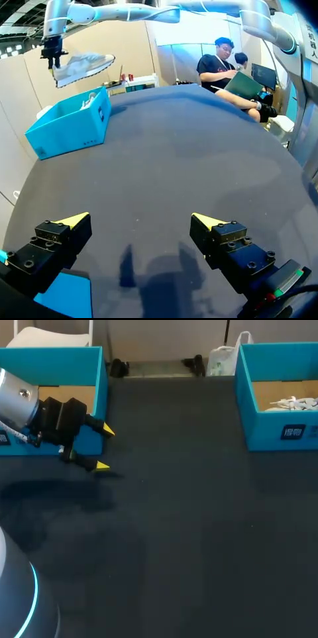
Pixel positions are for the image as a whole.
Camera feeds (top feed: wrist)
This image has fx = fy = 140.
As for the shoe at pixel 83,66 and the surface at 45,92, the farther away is the surface at 45,92.
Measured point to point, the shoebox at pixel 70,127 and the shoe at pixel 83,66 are twenty-eight centimetres apart.
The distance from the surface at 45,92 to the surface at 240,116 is two hundred sixty-nine centimetres.
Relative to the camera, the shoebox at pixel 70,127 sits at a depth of thirty-eight centimetres.
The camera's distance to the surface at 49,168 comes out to thirty-nine centimetres.
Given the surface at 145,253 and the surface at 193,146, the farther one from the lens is the surface at 193,146.
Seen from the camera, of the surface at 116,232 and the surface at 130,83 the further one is the surface at 130,83.
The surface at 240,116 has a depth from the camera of fifty-three centimetres.
